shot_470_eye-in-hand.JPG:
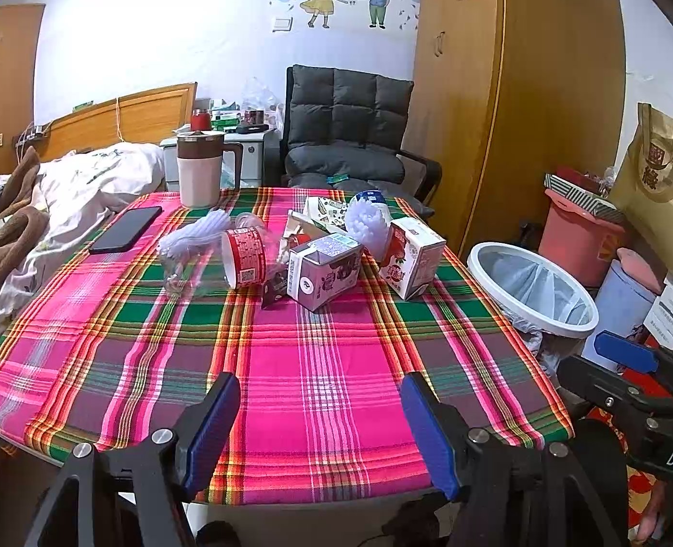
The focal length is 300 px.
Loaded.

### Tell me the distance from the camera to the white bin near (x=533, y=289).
Roughly 0.471m.

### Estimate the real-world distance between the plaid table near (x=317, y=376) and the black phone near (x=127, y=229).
Roughly 0.393m.

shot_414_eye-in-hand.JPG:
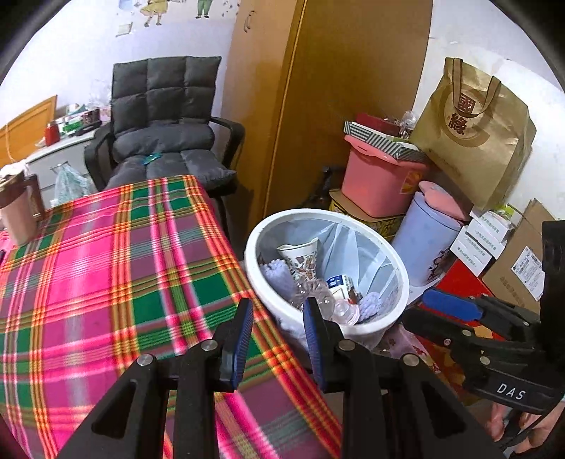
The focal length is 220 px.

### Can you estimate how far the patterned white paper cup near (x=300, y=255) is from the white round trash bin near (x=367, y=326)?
Roughly 0.171m.

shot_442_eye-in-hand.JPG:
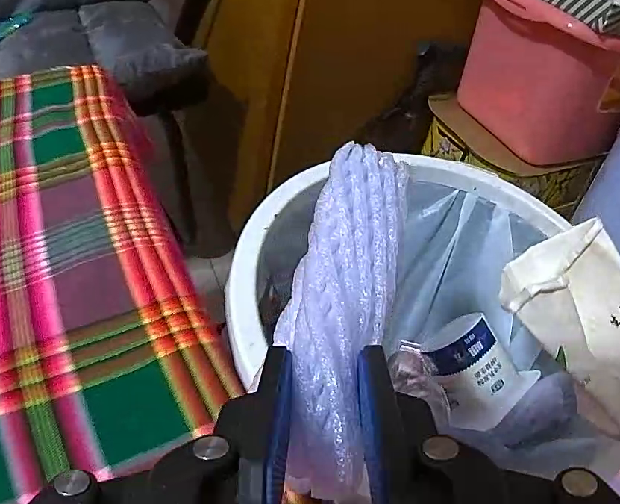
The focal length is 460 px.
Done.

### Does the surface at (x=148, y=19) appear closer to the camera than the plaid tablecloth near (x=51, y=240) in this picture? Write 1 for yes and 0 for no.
0

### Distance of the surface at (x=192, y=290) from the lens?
Roughly 0.211m.

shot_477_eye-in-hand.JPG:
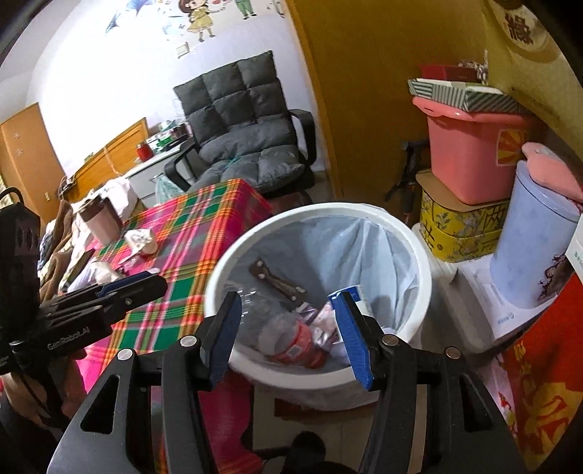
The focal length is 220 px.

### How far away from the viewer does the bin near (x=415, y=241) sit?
Roughly 0.209m.

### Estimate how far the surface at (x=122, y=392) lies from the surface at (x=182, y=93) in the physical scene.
Roughly 0.970m.

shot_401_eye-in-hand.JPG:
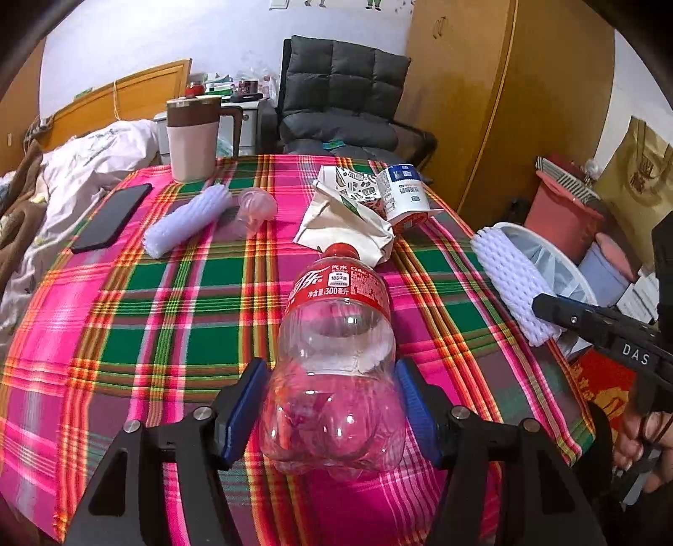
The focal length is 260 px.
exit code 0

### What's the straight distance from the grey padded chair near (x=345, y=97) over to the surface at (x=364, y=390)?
Roughly 0.928m.

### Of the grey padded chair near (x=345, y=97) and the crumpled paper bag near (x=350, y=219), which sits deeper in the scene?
The grey padded chair.

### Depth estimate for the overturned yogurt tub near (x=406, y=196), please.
Roughly 0.249m.

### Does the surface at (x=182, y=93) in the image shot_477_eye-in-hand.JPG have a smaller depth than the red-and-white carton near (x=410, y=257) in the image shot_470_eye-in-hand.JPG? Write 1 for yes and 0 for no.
0

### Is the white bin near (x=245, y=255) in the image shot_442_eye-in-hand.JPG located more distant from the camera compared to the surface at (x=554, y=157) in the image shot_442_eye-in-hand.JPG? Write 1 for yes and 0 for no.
0

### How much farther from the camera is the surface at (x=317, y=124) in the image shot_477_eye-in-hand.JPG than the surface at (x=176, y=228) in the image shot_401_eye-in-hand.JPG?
0.446m.

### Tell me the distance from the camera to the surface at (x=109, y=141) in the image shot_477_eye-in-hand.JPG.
Roughly 1.226m.

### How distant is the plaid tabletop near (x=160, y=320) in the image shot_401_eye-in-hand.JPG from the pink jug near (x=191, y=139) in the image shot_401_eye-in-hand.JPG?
Roughly 0.273m.

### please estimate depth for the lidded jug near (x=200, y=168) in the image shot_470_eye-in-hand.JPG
Roughly 0.440m.

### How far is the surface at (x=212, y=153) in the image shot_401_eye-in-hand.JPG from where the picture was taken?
Roughly 0.321m.

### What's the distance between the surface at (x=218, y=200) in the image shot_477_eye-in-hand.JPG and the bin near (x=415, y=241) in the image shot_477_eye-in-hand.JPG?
Roughly 0.367m.

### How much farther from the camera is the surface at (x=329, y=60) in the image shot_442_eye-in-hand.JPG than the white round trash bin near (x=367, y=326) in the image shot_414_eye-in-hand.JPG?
0.326m.

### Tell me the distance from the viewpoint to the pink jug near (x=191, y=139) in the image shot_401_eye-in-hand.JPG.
Roughly 0.276m.

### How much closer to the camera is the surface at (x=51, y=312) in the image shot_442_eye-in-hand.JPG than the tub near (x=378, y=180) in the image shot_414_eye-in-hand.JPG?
0.362m.

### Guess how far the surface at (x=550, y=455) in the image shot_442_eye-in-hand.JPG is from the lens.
Roughly 0.214m.

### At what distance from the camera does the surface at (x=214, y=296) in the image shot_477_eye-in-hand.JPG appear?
Roughly 0.235m.

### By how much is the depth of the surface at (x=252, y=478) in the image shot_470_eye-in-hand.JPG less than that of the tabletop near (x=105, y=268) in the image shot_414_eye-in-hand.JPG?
0.083m.

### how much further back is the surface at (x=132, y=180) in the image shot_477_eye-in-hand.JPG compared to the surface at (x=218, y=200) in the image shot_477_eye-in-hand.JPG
Roughly 0.513m.

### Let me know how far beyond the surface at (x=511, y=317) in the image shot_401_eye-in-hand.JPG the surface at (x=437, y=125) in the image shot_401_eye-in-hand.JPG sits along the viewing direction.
Roughly 0.467m.

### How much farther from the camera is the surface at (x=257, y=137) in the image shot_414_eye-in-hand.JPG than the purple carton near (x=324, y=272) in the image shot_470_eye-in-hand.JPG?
0.353m.

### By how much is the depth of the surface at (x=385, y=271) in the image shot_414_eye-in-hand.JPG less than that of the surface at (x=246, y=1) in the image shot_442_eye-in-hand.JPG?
0.227m.

